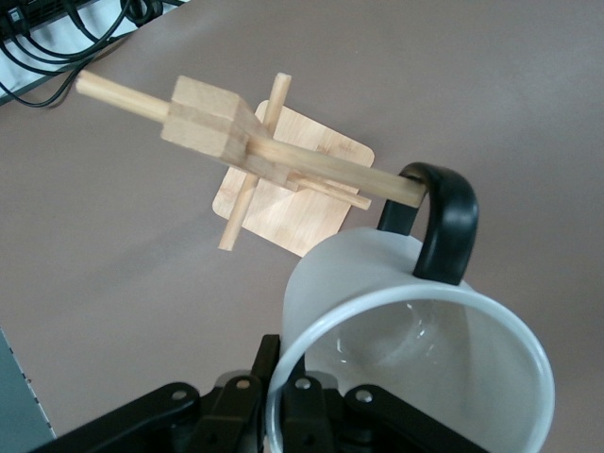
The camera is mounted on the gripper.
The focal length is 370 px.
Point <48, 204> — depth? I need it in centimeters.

I'd estimate 50.0 cm.

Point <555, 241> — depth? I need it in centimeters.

I'd estimate 45.9 cm.

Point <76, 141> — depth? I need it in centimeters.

I'd estimate 49.1 cm.

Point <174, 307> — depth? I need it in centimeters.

I'd estimate 49.7 cm.

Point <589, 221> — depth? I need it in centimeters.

I'd estimate 45.5 cm.

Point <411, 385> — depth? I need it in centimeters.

I'd estimate 18.5 cm.

